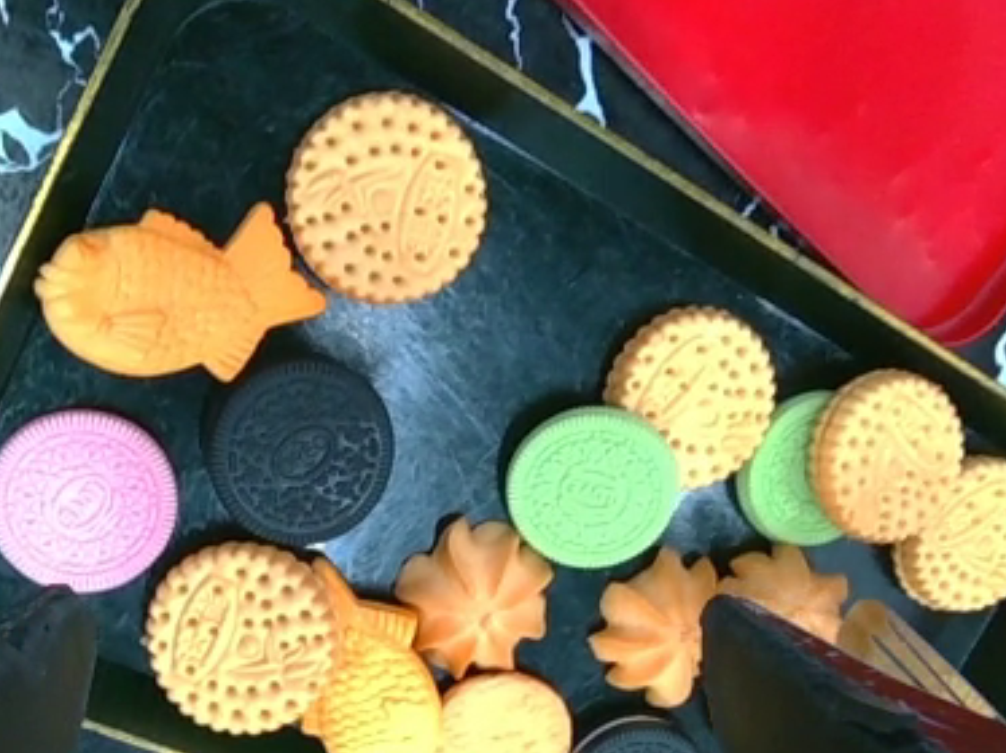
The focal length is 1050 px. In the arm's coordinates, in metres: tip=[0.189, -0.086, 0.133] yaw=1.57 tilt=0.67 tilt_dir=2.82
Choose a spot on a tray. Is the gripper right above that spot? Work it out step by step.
Tray: at (254, 28)
Where the gripper would land: (299, 458)
Error right in the picture ≈ -0.007 m
Error up in the picture ≈ 0.098 m
Picture right, in the arm's axes = (cos(yaw), sin(yaw)) = (cos(1.57), sin(1.57)) = (0.001, 1.000)
Picture up, in the arm's axes = (-sin(yaw), cos(yaw)) = (-1.000, 0.001)
Move = error right × picture right + error up × picture up = -0.007 × (0.001, 1.000) + 0.098 × (-1.000, 0.001) = (-0.098, -0.007) m
Goal = tip + move = (0.189, -0.086) + (-0.098, -0.007) = (0.091, -0.093) m
Length of the move = √((-0.098)² + (-0.007)²) = 0.098 m
Lined up (within 0.02 m)? 0.098 ≥ 0.02, so no
